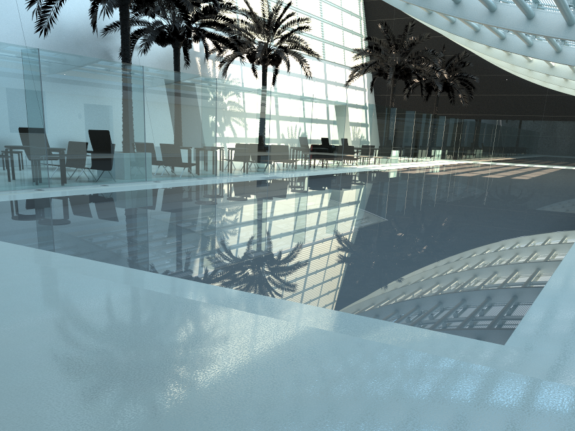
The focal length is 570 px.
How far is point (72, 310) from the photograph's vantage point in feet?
12.8

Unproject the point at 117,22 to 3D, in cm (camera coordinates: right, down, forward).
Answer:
(-587, -655, 2088)

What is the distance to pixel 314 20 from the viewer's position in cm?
3653

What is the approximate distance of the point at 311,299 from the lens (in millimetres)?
4660

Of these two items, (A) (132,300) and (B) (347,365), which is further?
(A) (132,300)

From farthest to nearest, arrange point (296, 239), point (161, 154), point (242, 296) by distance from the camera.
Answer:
1. point (161, 154)
2. point (296, 239)
3. point (242, 296)

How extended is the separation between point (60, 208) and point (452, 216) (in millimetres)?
6739

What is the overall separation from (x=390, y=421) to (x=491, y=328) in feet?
6.19

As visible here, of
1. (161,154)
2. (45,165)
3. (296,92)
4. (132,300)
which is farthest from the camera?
(296,92)

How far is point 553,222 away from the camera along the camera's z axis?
10.1 meters

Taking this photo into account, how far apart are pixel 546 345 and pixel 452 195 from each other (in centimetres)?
1111

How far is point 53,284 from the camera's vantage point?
4.56 m

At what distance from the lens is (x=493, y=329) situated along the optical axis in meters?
4.09

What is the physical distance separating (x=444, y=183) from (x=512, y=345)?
1519 centimetres

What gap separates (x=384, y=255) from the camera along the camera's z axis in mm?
6623

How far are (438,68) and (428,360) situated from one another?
29665 millimetres

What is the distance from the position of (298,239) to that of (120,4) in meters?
10.0

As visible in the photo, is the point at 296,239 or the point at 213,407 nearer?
the point at 213,407

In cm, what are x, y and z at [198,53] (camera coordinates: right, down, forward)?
(-392, -699, 2637)

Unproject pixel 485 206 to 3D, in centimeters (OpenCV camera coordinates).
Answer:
(416, -16, 1231)

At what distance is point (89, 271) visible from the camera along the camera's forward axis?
204 inches

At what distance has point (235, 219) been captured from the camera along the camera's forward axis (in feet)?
29.5

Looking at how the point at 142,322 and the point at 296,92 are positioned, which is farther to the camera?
the point at 296,92
